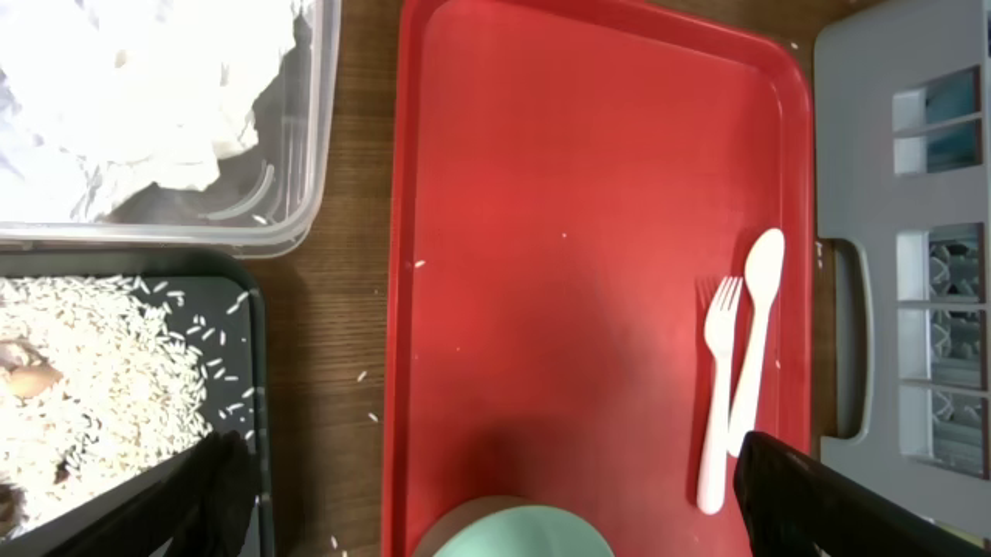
1. Which way, and how far, should the hand shift sideways to be centered on the white cutlery handle at pixel <709, 495>, in cm?
Right: 14.2 cm.
2. how far is the white cutlery handle at pixel <709, 495> in front of gripper along the direction its pointing
In cm, please.
16.3 cm.
3. I'd like to know the vertical offset, gripper frame, from my fingers' line to the white cutlery handle at pixel <709, 495>. In cm, please.
Down: 20.1 cm.
4. what's the in-plane offset to the red tray at pixel <604, 118> from the tool tip's line
In cm, please.
Right: 6.8 cm, up: 2.5 cm.
5. Where along the depth axis is the red tray at pixel <604, 118>, counting from the camera, in cm?
31.5 cm.
